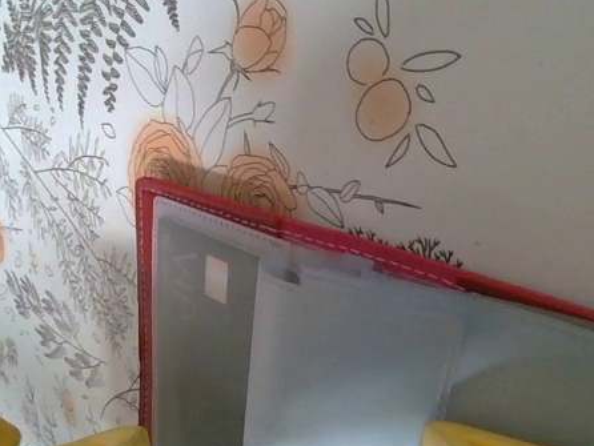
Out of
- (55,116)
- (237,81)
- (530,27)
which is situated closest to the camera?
(530,27)

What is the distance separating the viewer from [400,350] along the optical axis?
0.093 meters

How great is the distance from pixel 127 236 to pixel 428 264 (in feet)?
0.376

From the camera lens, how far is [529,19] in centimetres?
8.2

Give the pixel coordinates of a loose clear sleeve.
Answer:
[342,397]

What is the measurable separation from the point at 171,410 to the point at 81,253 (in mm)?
83

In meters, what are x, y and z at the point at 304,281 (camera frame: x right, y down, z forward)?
(0.001, 0.011, 0.099)

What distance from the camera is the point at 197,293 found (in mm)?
134

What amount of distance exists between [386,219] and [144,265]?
0.285 ft

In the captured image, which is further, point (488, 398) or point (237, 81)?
point (237, 81)

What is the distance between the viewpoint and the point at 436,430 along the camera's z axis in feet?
0.277

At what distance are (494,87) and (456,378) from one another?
0.050 m

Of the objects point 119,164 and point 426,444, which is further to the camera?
point 119,164

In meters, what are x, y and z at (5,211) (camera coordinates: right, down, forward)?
(-0.149, -0.006, 0.261)

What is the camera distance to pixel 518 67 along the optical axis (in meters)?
0.084

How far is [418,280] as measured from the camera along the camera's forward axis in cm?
9.9

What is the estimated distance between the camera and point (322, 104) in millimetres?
112

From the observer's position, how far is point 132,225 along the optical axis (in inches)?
6.81
